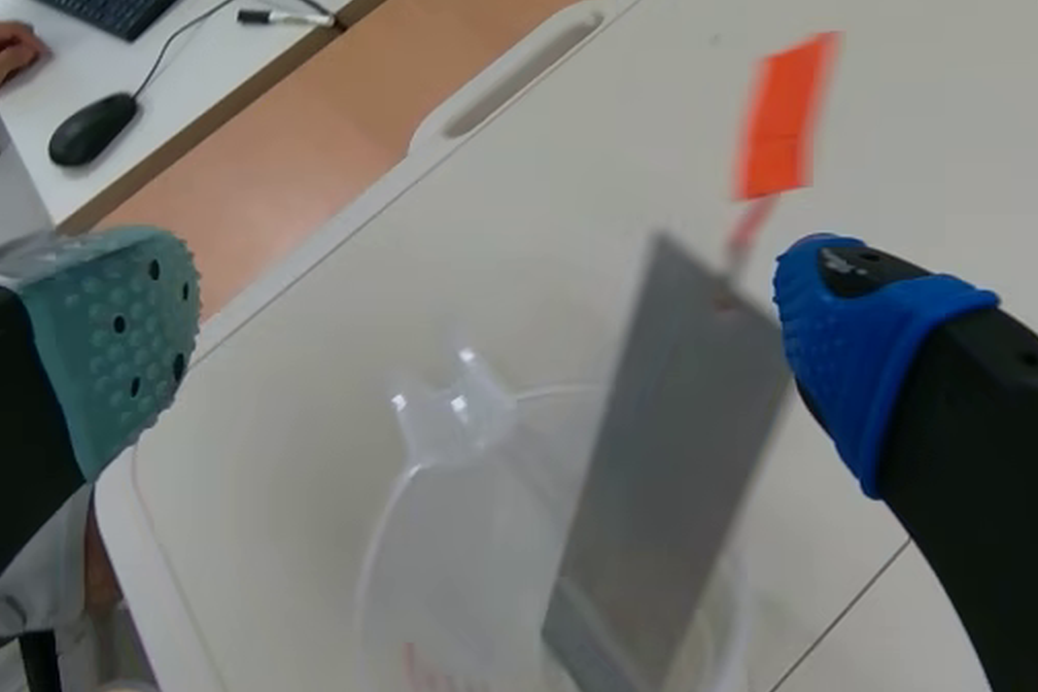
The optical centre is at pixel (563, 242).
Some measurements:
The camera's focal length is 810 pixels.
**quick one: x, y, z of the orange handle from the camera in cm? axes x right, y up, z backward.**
[9.8, 5.4, -35.0]

